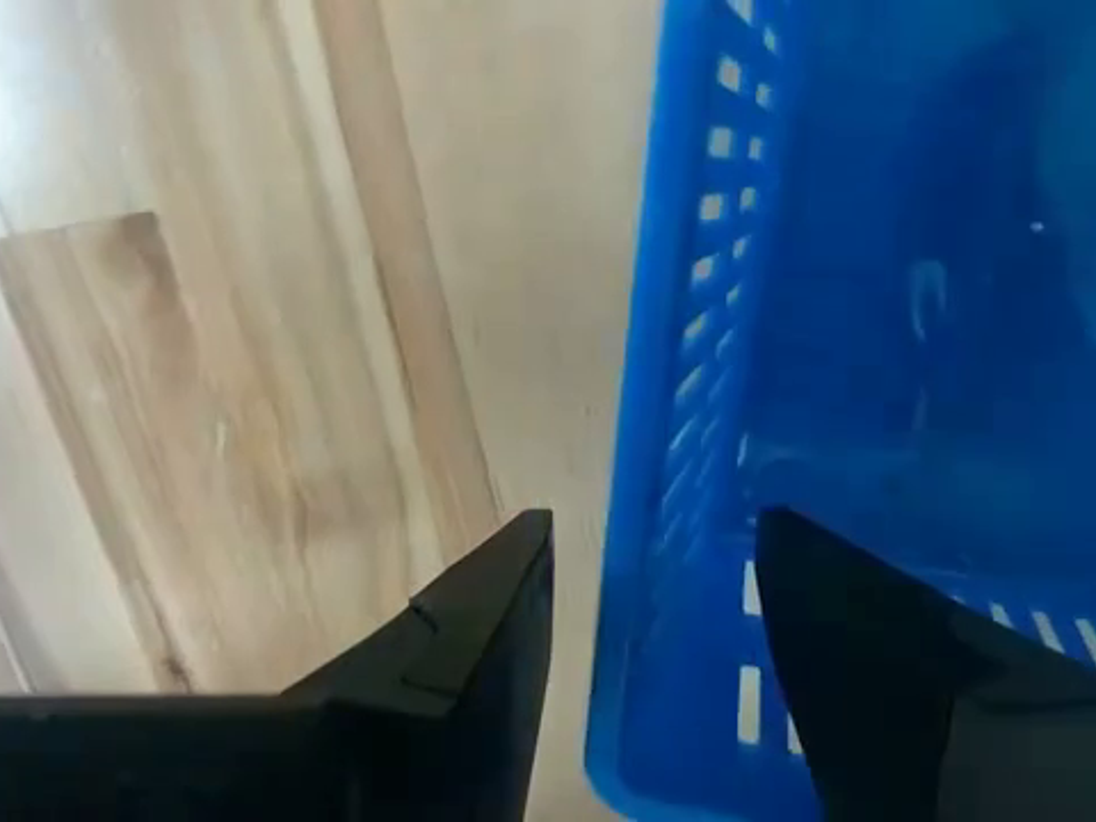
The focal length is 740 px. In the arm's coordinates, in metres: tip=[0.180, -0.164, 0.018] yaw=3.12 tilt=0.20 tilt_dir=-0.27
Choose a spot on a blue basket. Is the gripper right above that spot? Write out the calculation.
Blue basket: pixel (973, 341)
Spot straight below the gripper: (680, 487)
Offset right in the picture ≈ 0.048 m
Offset up in the picture ≈ 0.025 m
Picture right, in the arm's axes = (cos(yaw), sin(yaw)) = (cos(3.12), sin(3.12)) = (-1.000, 0.022)
Picture up, in the arm's axes = (-sin(yaw), cos(yaw)) = (-0.022, -1.000)
Move = offset right × picture right + offset up × picture up = 0.048 × (-1.000, 0.022) + 0.025 × (-0.022, -1.000) = (-0.049, -0.024) m
Target = tip + move = (0.180, -0.164) + (-0.049, -0.024) = (0.131, -0.188) m
Length of the move = √((-0.049)² + (-0.024)²) = 0.055 m
Lined up (within 0.02 m)? 0.055 ≥ 0.02, so no
